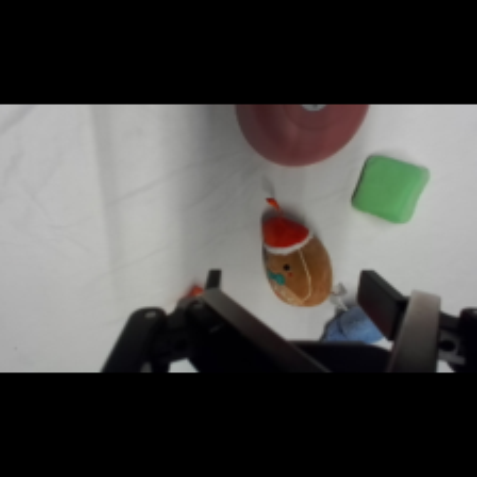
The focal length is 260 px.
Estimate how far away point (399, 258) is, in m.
0.43
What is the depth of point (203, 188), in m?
0.37
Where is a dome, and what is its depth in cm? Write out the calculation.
Location: (301, 130)
Edge pixels: (243, 135), (352, 135)
Size in pixels = 352 - 243 = 109 px
Actual size: about 13.6 cm
Distance from the camera = focal length * actual size / size in pixels = 260 * 13.6 / 109 = 32.4 cm
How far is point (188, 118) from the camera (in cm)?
34.0
